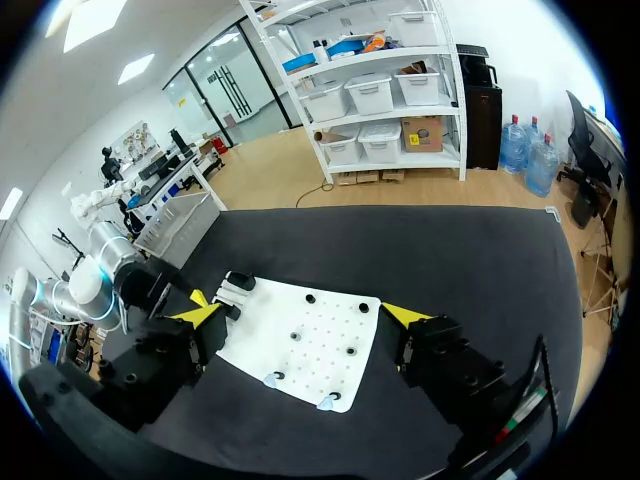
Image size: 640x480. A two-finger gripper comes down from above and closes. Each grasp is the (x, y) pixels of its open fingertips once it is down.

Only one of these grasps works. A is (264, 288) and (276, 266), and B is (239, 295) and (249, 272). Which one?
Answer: B

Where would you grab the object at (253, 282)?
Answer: [[238, 302], [250, 267]]

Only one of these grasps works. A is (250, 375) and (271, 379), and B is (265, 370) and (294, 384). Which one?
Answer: B

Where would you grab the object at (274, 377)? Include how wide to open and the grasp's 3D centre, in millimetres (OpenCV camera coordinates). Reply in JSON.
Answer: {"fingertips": [[268, 369], [286, 390]], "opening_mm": 41, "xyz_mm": [-39, 191, 224]}

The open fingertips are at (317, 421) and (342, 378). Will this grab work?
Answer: Yes

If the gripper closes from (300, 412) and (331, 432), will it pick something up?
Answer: No

